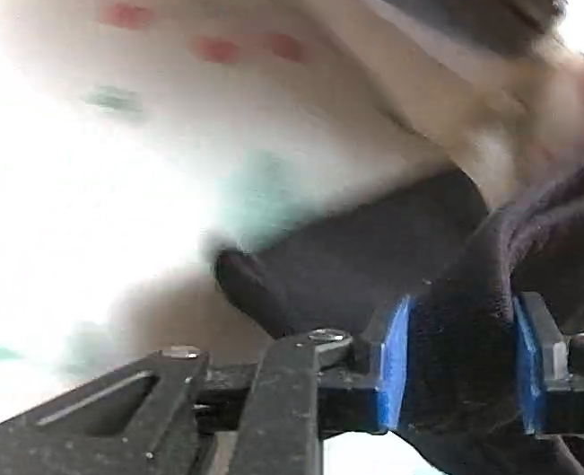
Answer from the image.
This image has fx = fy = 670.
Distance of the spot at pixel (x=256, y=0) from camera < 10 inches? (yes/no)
no
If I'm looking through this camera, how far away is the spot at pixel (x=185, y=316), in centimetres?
32.0 centimetres
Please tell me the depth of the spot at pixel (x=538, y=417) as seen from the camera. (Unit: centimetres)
9.9 centimetres
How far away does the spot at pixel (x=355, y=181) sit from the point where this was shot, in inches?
15.8 inches
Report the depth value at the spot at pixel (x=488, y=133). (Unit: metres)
0.462 metres
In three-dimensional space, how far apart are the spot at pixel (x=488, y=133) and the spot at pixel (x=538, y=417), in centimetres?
39.2 centimetres
